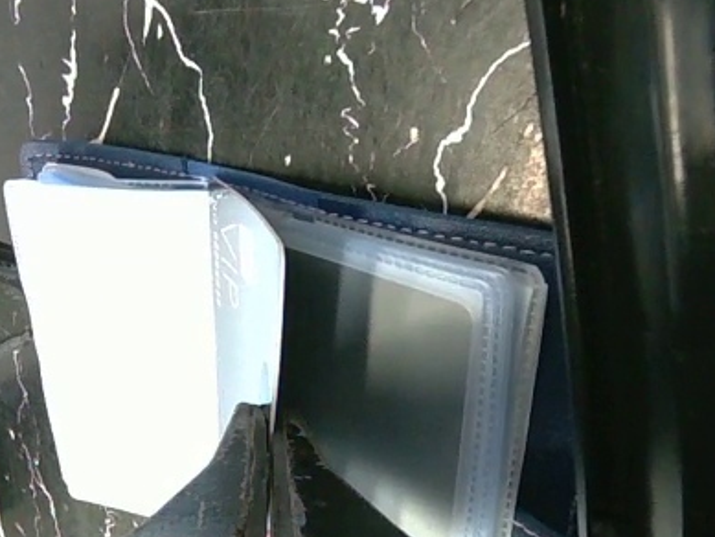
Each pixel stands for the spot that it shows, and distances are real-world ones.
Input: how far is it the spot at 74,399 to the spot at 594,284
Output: 14.3 cm
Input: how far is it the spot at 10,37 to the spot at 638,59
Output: 17.0 cm
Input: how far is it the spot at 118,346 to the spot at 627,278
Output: 12.7 cm
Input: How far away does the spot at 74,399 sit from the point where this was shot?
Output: 18.8 cm
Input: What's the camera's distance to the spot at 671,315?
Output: 9.6 cm
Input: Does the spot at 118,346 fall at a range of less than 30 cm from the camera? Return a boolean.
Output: true
